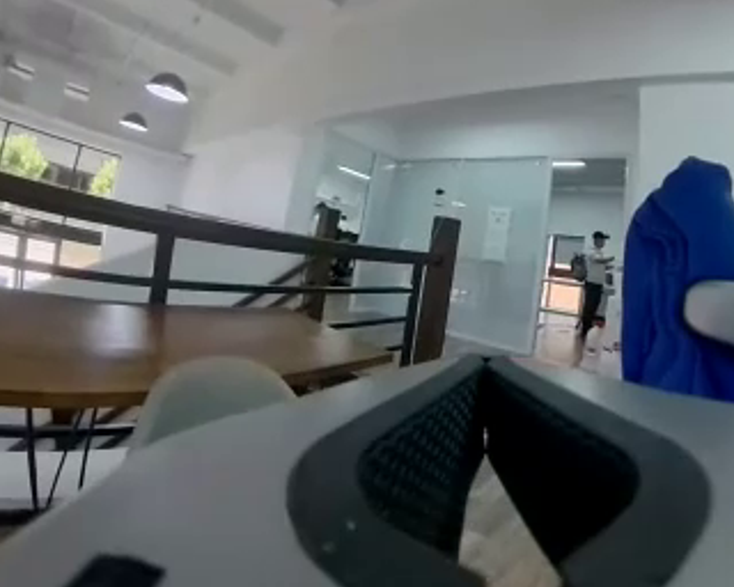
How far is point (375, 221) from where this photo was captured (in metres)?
5.004

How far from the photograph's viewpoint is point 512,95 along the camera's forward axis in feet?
5.933

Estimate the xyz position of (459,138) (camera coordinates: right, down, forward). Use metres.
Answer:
(1.142, -1.978, 4.054)

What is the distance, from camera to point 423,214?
461.4cm

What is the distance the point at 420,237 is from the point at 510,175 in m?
1.477

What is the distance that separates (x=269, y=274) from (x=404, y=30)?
2.413m

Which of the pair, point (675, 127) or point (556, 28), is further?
point (556, 28)

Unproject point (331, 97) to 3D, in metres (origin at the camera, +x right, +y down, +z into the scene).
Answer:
(-0.440, -1.886, 3.137)

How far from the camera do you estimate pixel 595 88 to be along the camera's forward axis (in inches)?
55.10

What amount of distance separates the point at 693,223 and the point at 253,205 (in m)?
4.734

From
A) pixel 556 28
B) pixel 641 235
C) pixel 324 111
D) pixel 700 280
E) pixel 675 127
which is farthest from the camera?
pixel 324 111

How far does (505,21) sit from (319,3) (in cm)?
257.8

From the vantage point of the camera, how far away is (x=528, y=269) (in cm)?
362.6

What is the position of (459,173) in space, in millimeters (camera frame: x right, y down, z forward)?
(1171, -1547, 4214)

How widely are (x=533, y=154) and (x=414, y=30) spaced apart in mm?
2009

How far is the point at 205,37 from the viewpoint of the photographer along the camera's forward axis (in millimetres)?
4157

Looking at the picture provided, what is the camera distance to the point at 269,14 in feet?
11.742

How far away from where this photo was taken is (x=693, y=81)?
3.317 feet

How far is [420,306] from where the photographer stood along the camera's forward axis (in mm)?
2253

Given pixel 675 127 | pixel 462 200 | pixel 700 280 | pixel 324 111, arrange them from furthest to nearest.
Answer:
pixel 462 200 → pixel 324 111 → pixel 675 127 → pixel 700 280

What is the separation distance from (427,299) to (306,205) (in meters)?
2.375

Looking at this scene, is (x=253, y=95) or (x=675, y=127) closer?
(x=675, y=127)
